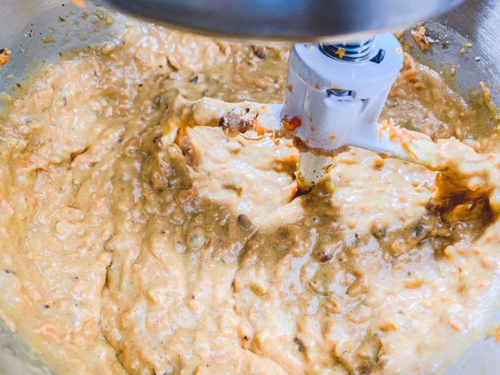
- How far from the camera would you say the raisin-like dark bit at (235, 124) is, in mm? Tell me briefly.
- Looks like 250 mm.
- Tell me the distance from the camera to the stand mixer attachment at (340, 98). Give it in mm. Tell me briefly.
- 218 mm, roughly.
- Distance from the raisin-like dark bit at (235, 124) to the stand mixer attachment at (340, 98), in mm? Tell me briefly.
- Just about 47 mm.
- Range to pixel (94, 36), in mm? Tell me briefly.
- Its depth is about 314 mm.
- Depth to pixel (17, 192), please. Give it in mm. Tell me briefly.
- Roughly 266 mm from the viewpoint.
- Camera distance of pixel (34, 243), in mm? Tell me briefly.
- Close to 259 mm.
